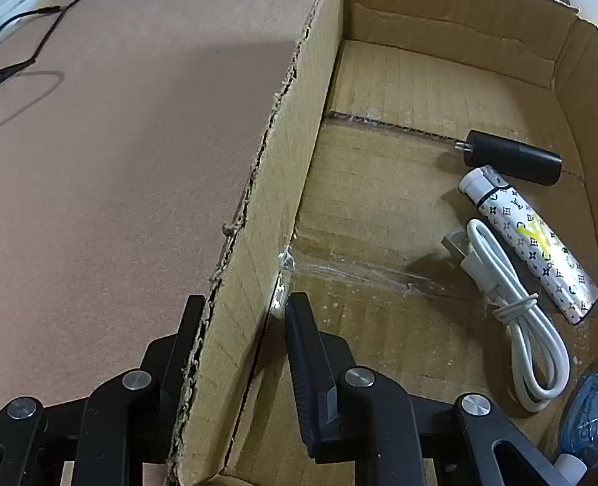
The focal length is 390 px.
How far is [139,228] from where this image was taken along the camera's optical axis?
0.15 metres

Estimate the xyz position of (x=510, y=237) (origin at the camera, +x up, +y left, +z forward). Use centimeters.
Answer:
(0.1, -8.9, 14.3)

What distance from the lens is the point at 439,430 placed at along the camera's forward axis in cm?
7.1

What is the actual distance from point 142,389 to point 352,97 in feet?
0.55

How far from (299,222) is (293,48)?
0.434 feet

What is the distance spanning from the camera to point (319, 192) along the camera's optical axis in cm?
16.0

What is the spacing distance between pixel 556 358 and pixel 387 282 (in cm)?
7.3

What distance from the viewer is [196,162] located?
171 mm

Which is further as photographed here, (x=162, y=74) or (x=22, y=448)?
(x=162, y=74)

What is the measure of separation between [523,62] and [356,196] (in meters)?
0.16

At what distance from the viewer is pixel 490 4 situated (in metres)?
0.18

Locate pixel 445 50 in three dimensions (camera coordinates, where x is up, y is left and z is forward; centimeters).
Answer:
(11.8, -9.7, 21.1)

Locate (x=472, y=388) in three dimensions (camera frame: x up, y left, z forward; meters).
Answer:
(-0.052, -0.063, 0.121)

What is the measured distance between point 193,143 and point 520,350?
16.7 cm

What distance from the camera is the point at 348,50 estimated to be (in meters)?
0.21

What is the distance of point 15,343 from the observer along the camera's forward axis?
12.3 centimetres

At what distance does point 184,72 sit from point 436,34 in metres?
0.16

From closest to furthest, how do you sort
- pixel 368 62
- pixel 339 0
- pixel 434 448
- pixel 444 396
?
pixel 434 448 < pixel 444 396 < pixel 339 0 < pixel 368 62

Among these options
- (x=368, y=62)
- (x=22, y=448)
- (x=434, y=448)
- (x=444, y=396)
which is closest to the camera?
(x=22, y=448)

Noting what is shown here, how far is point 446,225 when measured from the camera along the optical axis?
0.15m

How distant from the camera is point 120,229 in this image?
15.2 cm

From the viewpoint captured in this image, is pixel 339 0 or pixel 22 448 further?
pixel 339 0
